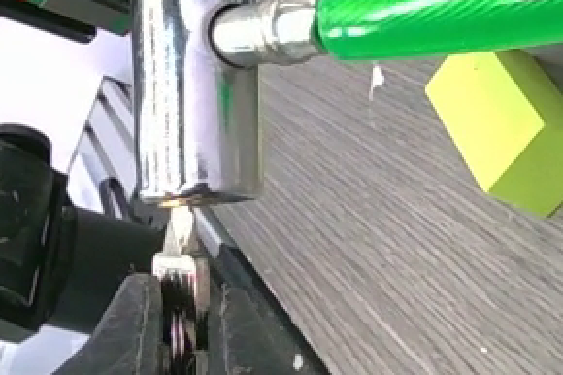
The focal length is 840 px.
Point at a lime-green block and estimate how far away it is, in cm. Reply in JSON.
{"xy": [525, 140], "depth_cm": 21.2}
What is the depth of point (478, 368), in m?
0.239
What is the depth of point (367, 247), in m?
0.305
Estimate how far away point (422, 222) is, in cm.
28.0
